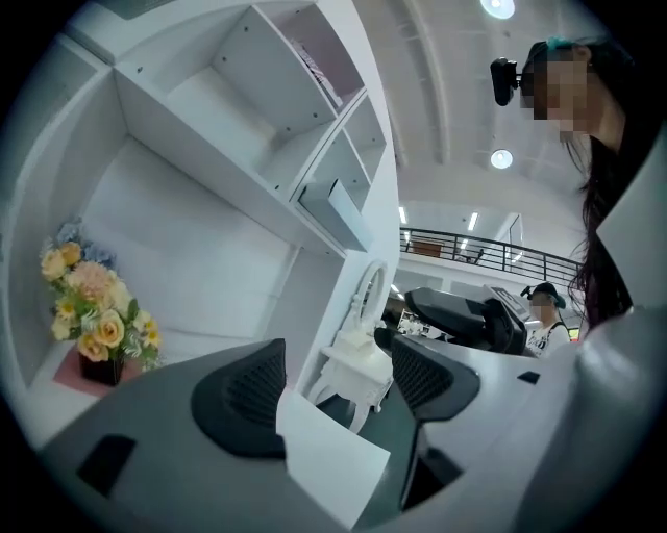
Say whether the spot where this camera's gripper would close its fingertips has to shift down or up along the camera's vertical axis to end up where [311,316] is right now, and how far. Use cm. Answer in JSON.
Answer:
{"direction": "down", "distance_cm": 14.0}

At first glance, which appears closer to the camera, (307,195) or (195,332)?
(307,195)

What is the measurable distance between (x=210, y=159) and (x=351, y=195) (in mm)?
535

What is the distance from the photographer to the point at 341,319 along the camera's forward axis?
1.18m

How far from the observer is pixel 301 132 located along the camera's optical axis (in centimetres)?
45.3

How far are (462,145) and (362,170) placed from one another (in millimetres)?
5804

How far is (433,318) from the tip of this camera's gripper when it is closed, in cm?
7.5

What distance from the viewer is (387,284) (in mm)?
2086

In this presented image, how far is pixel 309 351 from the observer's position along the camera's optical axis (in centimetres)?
50.4

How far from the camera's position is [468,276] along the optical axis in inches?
126.87

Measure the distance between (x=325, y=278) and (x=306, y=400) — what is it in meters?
0.45

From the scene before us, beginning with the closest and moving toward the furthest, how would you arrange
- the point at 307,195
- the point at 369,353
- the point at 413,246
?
1. the point at 307,195
2. the point at 369,353
3. the point at 413,246

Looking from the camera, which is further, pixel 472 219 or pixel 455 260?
pixel 472 219

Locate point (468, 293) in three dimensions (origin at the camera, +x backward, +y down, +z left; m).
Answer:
(-3.491, 0.795, -3.578)

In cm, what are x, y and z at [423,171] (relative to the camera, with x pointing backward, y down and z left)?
(-472.2, -329.9, -312.2)

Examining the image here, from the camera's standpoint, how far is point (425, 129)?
140.07 inches

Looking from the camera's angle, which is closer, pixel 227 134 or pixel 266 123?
pixel 227 134

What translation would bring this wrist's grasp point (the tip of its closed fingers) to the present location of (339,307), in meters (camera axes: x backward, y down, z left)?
(-1.008, 0.266, -0.017)

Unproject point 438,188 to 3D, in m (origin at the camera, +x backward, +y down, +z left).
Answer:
(-4.790, -2.699, -3.685)

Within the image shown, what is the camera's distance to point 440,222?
5.44 metres

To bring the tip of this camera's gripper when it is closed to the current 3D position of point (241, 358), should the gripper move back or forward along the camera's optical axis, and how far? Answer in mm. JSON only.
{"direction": "back", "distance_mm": 55}

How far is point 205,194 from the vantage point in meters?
0.36

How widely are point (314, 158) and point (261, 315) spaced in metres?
0.61

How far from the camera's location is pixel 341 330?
3.881 feet

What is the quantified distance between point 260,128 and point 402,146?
5.88m

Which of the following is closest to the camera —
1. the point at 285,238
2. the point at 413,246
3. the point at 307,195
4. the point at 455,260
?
the point at 307,195

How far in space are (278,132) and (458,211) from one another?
21.417ft
